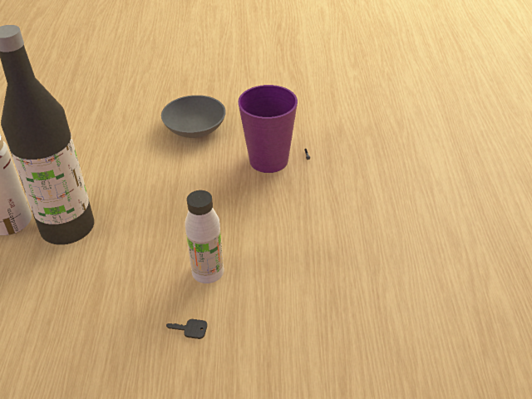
| Euclidean the cup at column 268, row 131–pixel column 175, row 39 (meters) | 0.47 |
| far object pixel column 175, row 39 vs the bottle at column 42, row 148 | pixel column 175, row 39 |
| viewer distance to the cup at column 268, row 131 (meters) | 0.93 |
| the bowl at column 193, row 115 vs pixel column 17, row 220 nearer | pixel column 17, row 220 |
